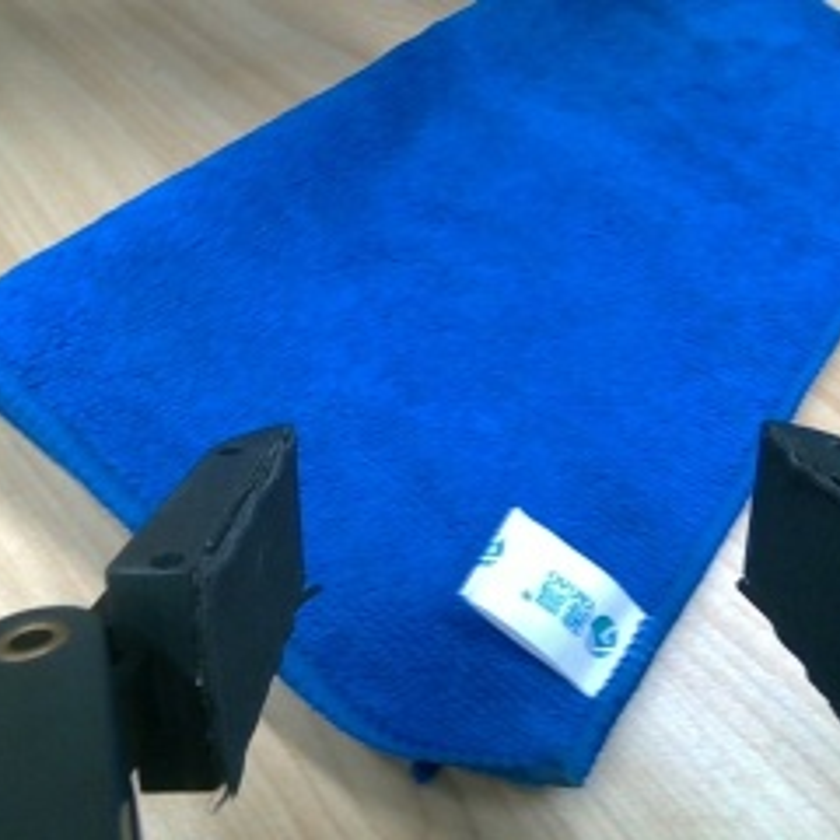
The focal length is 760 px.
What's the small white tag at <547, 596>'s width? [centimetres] About 2.1 cm, judging by the image.
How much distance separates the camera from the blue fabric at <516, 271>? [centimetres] It's about 20.2 cm away.
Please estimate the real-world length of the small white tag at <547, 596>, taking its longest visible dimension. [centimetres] Roughly 3.3 cm at its longest.
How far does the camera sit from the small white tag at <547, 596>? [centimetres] I'd say 14.2 cm.
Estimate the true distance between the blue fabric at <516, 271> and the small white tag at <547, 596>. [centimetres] My estimate is 9.4 cm.
